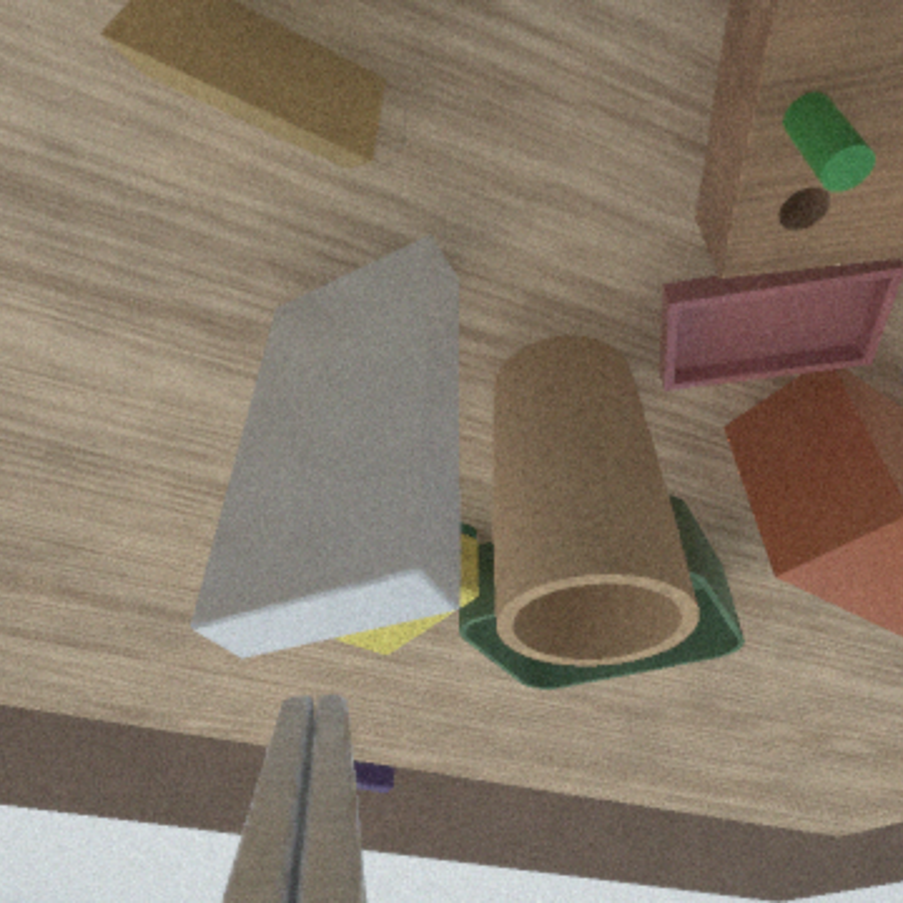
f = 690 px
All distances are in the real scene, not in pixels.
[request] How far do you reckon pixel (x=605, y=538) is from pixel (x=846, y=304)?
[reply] Roughly 5.0 inches
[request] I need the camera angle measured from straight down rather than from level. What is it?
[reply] Roughly 50°
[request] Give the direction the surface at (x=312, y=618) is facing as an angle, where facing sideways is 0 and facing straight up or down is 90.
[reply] Roughly 90°
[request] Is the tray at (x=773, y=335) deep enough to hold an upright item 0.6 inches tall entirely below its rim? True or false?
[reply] False
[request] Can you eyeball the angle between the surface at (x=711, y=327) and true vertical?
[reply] Roughly 90°
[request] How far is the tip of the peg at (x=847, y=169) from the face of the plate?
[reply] Roughly 1.0 inches
